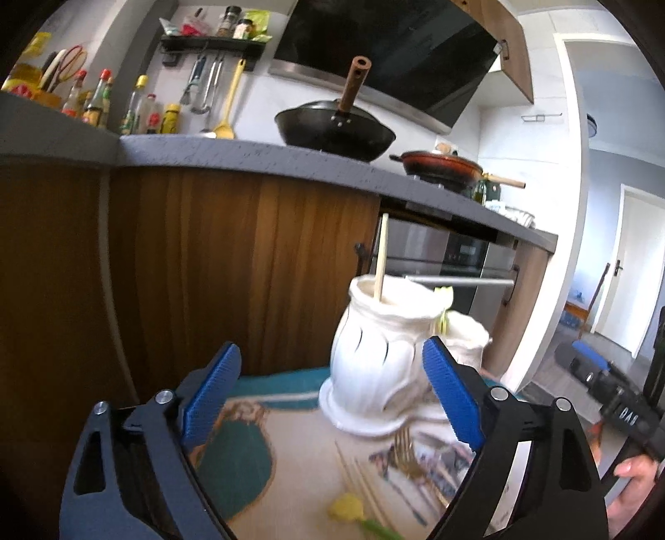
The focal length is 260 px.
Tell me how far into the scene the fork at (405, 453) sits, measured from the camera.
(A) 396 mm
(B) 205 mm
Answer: (B)
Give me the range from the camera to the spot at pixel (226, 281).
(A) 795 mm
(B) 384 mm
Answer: (B)
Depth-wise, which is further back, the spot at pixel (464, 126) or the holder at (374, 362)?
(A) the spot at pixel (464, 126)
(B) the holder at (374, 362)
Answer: (A)
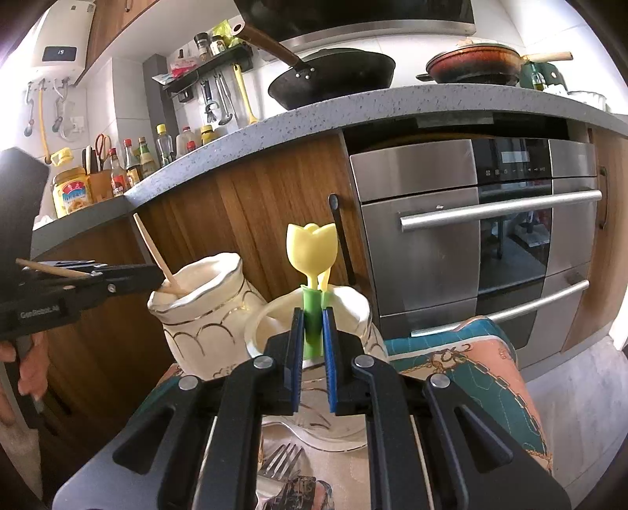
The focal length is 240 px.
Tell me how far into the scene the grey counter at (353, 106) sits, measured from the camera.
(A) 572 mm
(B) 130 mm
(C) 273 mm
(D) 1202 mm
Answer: (C)
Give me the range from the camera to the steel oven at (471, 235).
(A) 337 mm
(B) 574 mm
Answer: (A)
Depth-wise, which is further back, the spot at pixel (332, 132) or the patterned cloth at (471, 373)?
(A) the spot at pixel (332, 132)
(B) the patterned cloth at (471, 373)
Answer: (A)
